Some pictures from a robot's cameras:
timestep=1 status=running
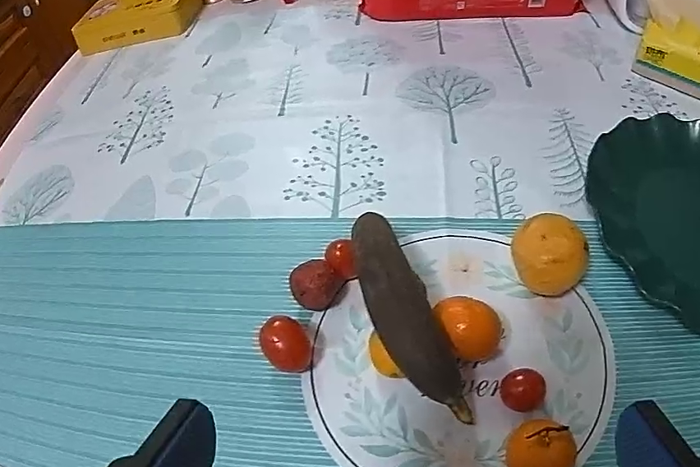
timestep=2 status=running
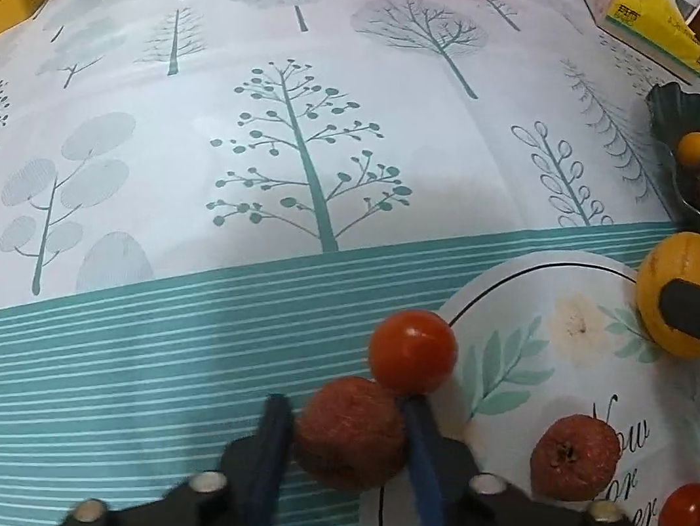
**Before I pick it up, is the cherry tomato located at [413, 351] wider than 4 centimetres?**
No

